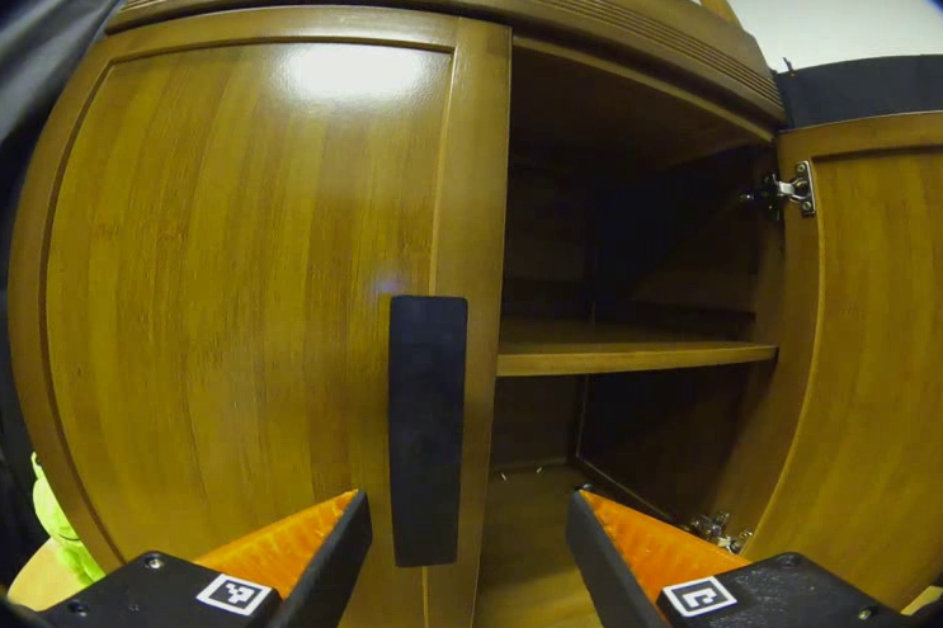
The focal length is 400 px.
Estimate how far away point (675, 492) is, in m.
0.355
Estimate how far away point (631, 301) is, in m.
0.456
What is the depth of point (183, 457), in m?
0.136
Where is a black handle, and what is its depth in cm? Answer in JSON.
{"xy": [425, 315], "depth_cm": 13.7}
